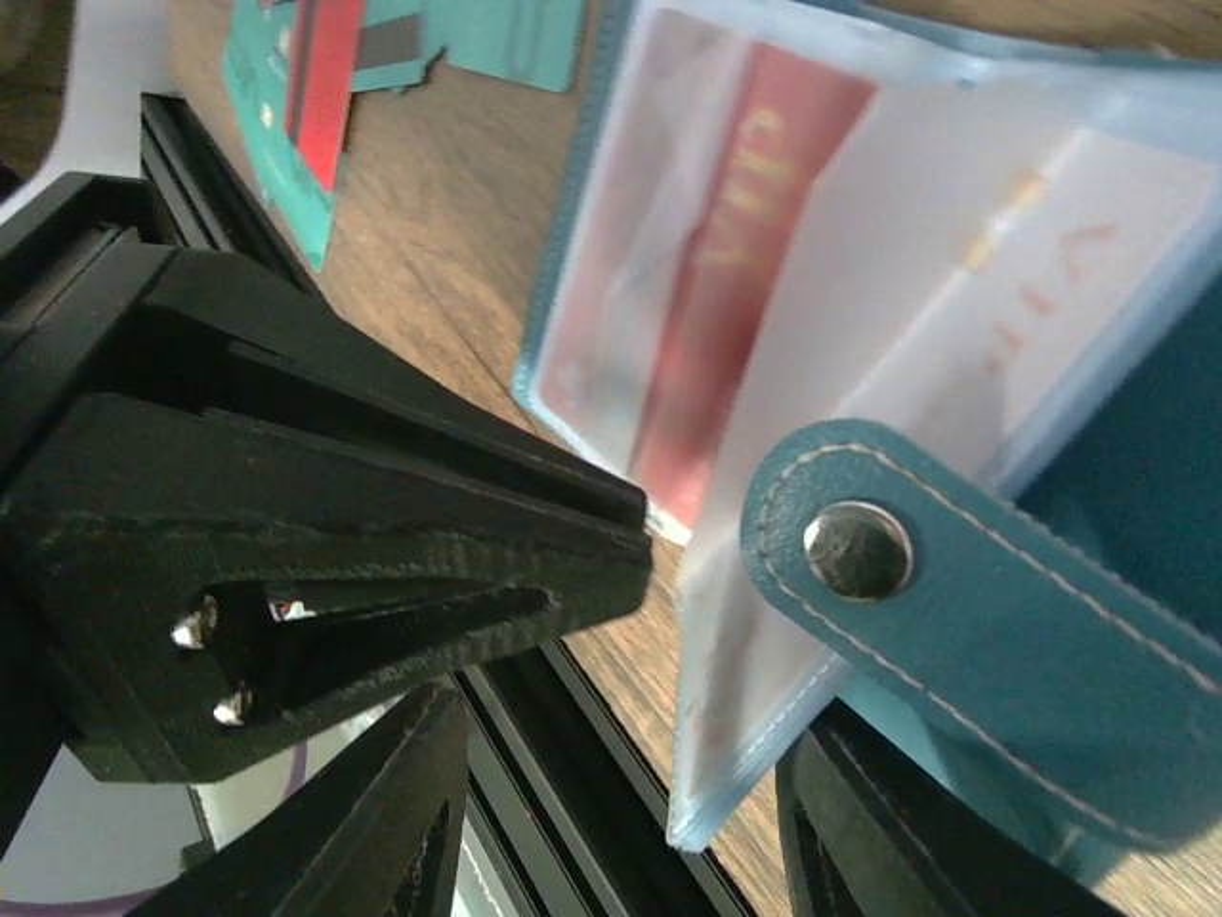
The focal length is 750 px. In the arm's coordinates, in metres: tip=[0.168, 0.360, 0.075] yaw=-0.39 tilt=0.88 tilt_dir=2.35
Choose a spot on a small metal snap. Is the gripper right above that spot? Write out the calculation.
Small metal snap: pixel (860, 549)
Where the gripper would land: (669, 706)
Offset right in the picture ≈ 0.032 m
Offset up in the picture ≈ 0.029 m
Picture right, in the arm's axes = (cos(yaw), sin(yaw)) = (cos(-0.39), sin(-0.39)) = (0.925, -0.380)
Picture up, in the arm's axes = (-sin(yaw), cos(yaw)) = (0.380, 0.925)
Move = offset right × picture right + offset up × picture up = 0.032 × (0.925, -0.380) + 0.029 × (0.380, 0.925) = (0.041, 0.015) m
New position = tip + move = (0.168, 0.360) + (0.041, 0.015) = (0.209, 0.375) m
Distance to move = √(0.041² + 0.015²) = 0.044 m
Lined up (within 0.02 m)? 0.044 ≥ 0.02, so no
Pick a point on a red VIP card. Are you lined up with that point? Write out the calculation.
Red VIP card: pixel (316, 85)
Where the gripper would land: (669, 706)
Offset right in the picture ≈ -0.226 m
Offset up in the picture ≈ 0.149 m
Picture right, in the arm's axes = (cos(yaw), sin(yaw)) = (cos(-0.39), sin(-0.39)) = (0.925, -0.380)
Picture up, in the arm's axes = (-sin(yaw), cos(yaw)) = (0.380, 0.925)
Move = offset right × picture right + offset up × picture up = -0.226 × (0.925, -0.380) + 0.149 × (0.380, 0.925) = (-0.152, 0.224) m
New position = tip + move = (0.168, 0.360) + (-0.152, 0.224) = (0.016, 0.584) m
Distance to move = √((-0.152)² + 0.224²) = 0.271 m
Lined up (within 0.02 m)? 0.271 ≥ 0.02, so no
